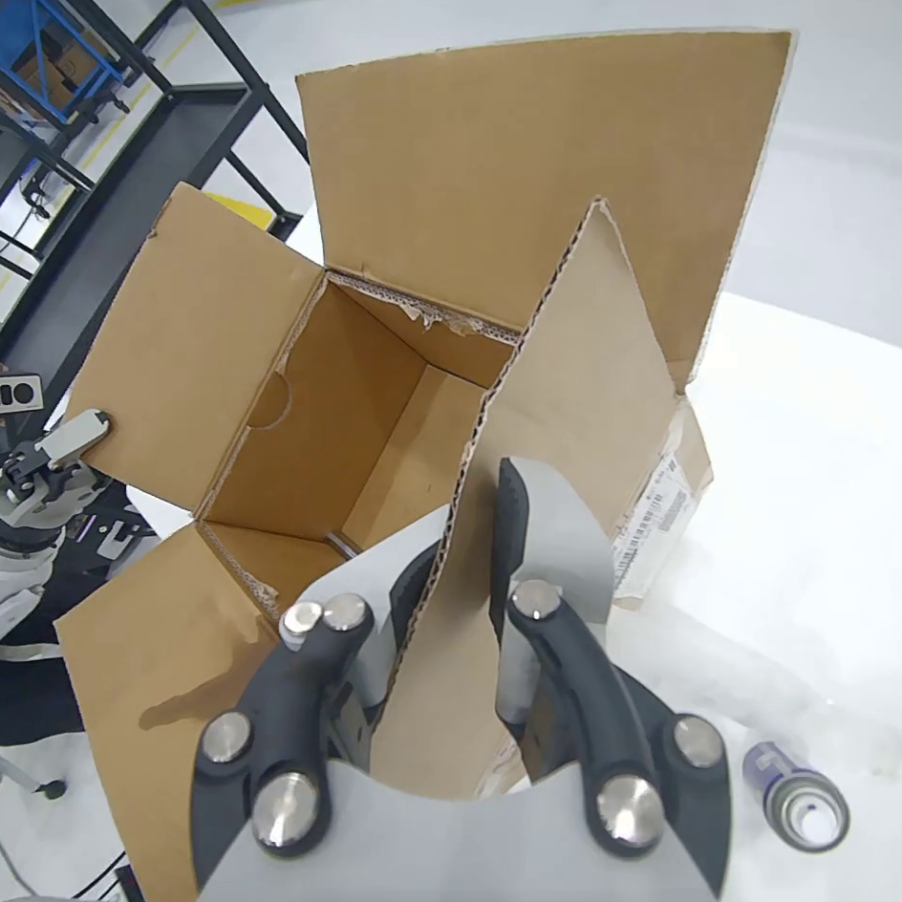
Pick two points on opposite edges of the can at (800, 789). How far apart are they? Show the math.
Real size ≈ 4.1 cm
Endpoints: (768, 822), (818, 772)
Size in the image = √((818 − 768)² + (822 − 772)²) = 71 px
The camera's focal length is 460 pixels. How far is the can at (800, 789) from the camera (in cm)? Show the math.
Depth = focal length × real size / size in the image = 460 × 4.1 / 71 = 26.6 cm
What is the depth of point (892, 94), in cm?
109.0
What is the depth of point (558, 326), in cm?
11.7
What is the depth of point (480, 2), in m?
1.777
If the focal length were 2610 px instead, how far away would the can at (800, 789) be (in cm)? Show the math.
Depth = focal length × real size / size in the image = 2610 × 4.1 / 71 = 150.7 cm
